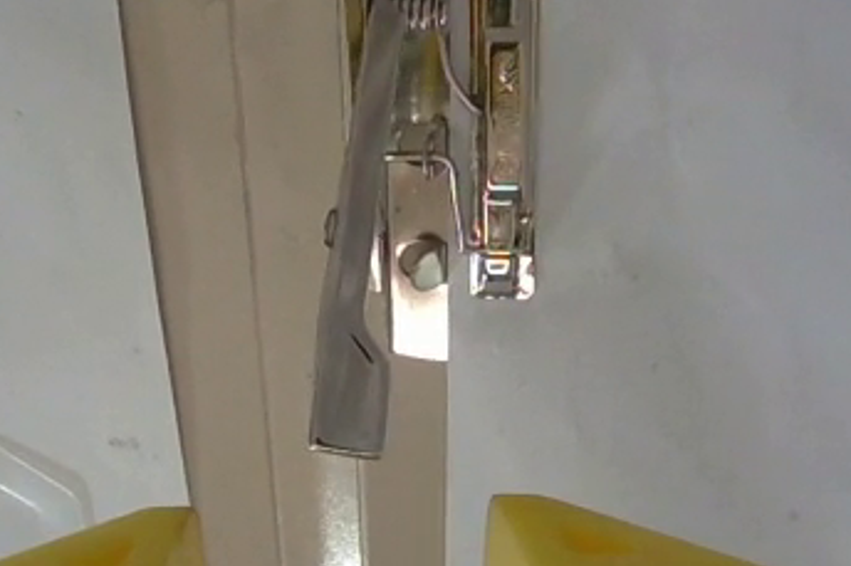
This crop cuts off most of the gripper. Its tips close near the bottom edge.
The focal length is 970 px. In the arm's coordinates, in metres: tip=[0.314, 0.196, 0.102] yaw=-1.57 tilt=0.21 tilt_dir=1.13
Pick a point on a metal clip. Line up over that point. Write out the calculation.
Metal clip: pixel (431, 206)
Spot straight below the gripper: (430, 214)
Offset right in the image ≈ 0.000 m
Offset up in the image ≈ 0.002 m
Image right, in the arm's axes = (cos(yaw), sin(yaw)) = (cos(-1.57), sin(-1.57)) = (0.001, -1.000)
Image up, in the arm's axes = (-sin(yaw), cos(yaw)) = (1.000, 0.001)
Move = offset right × image right + offset up × image up = 0.000 × (0.001, -1.000) + 0.002 × (1.000, 0.001) = (0.002, 0.000) m
Goal = tip + move = (0.314, 0.196) + (0.002, 0.000) = (0.316, 0.196) m
Length of the move = √(0.002² + 0.000²) = 0.002 m
Lined up to begin with (within 0.02 m)? 0.002 < 0.02, so yes
